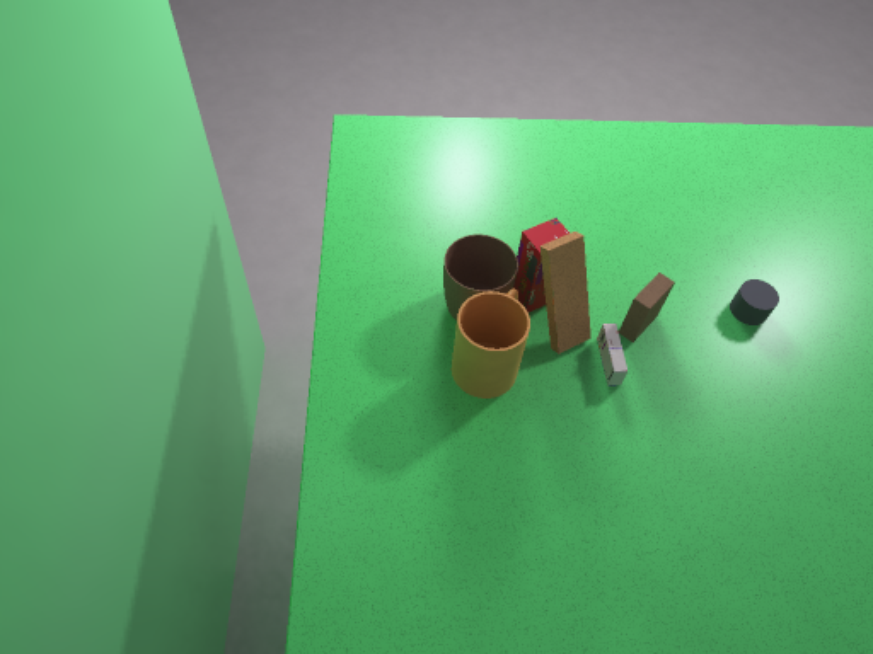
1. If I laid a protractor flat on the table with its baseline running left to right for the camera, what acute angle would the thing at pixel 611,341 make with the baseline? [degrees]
87
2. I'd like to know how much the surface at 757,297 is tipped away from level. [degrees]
1
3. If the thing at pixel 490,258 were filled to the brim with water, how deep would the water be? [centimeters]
8
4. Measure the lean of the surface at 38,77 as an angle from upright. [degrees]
0
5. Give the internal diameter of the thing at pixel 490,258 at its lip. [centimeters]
9
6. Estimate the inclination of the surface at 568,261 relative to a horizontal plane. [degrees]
64
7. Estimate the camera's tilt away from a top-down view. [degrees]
35
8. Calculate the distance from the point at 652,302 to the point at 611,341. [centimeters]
7
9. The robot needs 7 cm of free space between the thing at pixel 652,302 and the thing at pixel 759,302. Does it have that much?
Yes
